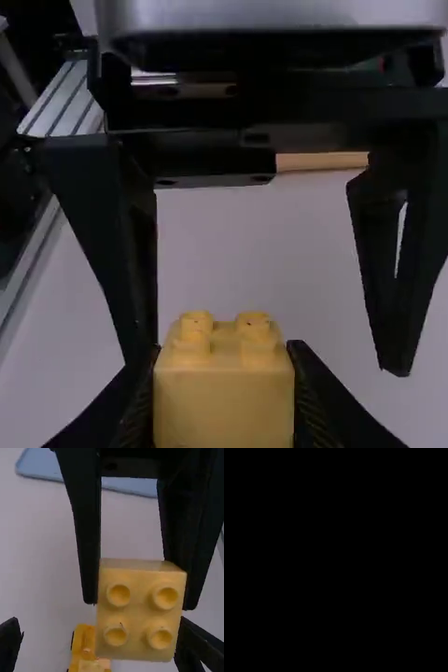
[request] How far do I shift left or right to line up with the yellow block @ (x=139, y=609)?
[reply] Right: 0.6 inches
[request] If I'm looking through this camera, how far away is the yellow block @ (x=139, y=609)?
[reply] Around 2.6 inches
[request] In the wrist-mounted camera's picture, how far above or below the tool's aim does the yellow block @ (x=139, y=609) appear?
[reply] Up: 1.1 inches
